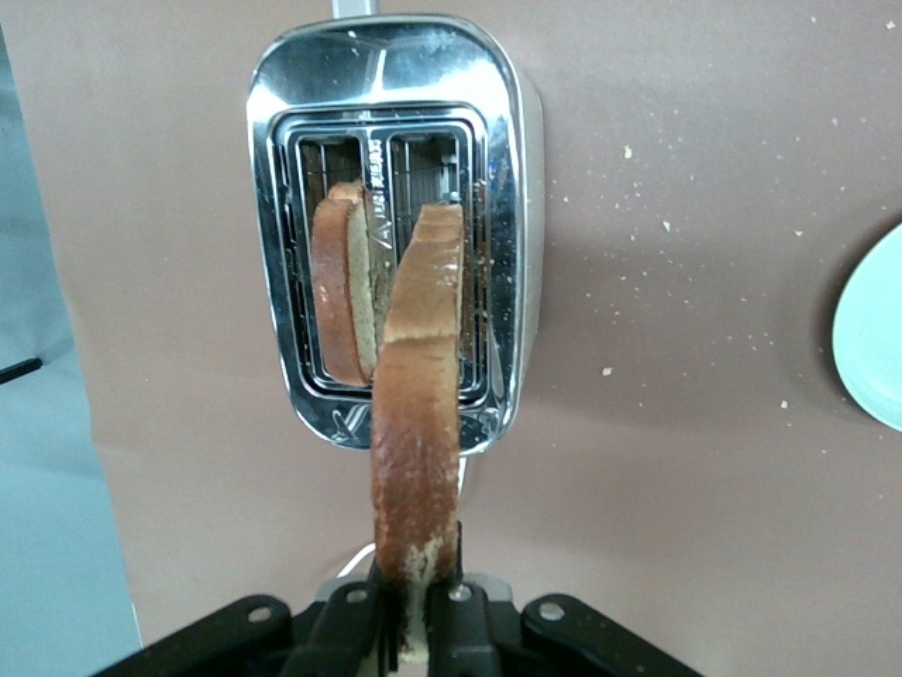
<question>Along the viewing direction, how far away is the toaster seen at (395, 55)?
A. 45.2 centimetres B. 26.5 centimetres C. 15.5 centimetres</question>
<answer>B</answer>
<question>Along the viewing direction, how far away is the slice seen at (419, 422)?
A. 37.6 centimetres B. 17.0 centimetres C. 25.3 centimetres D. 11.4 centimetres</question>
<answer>D</answer>
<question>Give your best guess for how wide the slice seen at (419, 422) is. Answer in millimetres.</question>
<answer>18 millimetres</answer>
